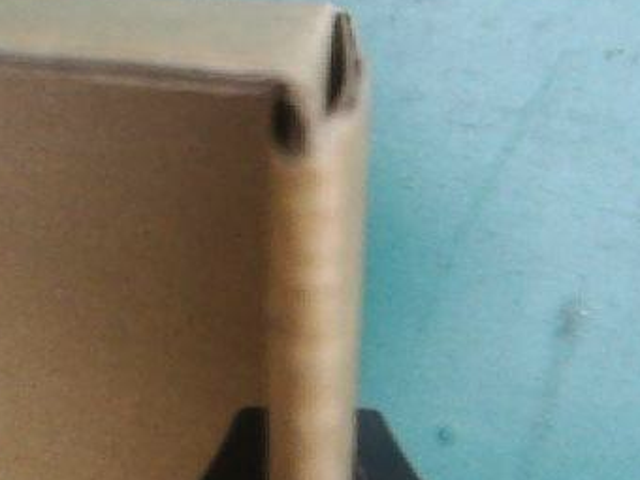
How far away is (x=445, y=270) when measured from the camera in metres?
0.202

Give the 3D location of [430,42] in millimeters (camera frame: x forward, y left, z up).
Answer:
(192, -23, 41)

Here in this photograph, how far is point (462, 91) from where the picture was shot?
19.4 centimetres

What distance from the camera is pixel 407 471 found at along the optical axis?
10.0cm

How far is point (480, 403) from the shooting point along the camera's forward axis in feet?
0.686

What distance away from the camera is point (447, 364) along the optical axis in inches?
8.15

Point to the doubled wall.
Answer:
(317, 256)

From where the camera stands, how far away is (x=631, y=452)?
0.212 metres

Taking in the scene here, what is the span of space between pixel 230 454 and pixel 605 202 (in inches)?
4.83

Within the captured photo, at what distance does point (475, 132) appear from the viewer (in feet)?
0.643

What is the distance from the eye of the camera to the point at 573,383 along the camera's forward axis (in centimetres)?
20.8

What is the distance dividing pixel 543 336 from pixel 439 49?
0.066m

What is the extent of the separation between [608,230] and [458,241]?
0.105ft

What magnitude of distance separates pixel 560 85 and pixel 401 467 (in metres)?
0.116

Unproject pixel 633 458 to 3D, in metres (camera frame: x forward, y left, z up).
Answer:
(0.212, -0.070, -0.049)
